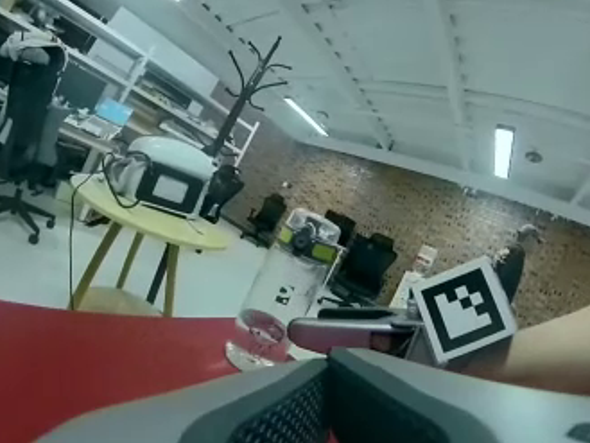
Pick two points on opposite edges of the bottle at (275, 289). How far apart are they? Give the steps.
True size ≈ 6.3 cm
Edges: (255, 280), (309, 306)
Size in pixels = √((309 - 255)² + (306 - 280)²) = 60 px
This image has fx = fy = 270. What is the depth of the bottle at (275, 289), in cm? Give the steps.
Depth = focal length · true size / size in pixels = 270 · 6.3 / 60 = 28.4 cm
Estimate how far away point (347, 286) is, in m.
3.448
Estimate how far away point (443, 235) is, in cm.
401.2
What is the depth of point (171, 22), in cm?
307.9
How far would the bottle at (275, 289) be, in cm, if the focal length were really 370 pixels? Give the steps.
Depth = focal length · true size / size in pixels = 370 · 6.3 / 60 = 38.9 cm
